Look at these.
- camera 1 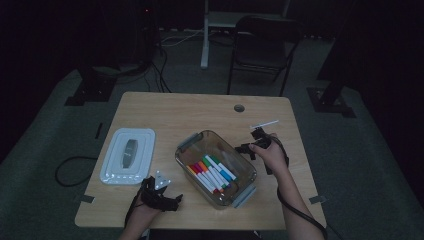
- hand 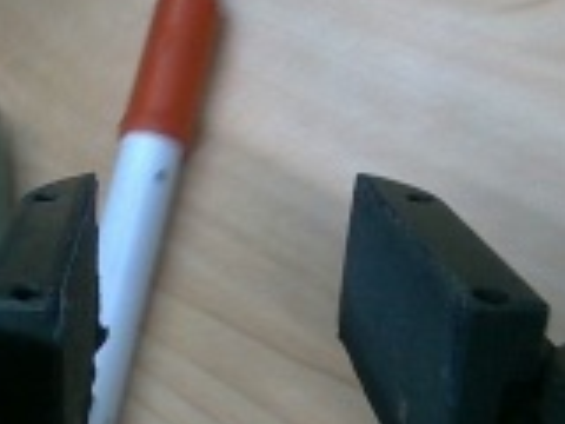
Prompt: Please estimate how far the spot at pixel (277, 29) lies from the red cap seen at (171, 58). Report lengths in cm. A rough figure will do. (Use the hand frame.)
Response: 3

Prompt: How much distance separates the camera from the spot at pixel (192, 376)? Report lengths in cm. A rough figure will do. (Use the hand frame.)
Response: 17

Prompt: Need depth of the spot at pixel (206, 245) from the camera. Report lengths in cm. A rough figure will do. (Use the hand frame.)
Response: 18

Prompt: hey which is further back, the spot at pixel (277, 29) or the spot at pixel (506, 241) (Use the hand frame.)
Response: spot at pixel (277, 29)

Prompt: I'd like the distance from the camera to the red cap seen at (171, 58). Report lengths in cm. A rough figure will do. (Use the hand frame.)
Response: 18

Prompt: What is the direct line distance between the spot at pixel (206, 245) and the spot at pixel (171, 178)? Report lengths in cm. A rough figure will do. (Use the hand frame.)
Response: 2

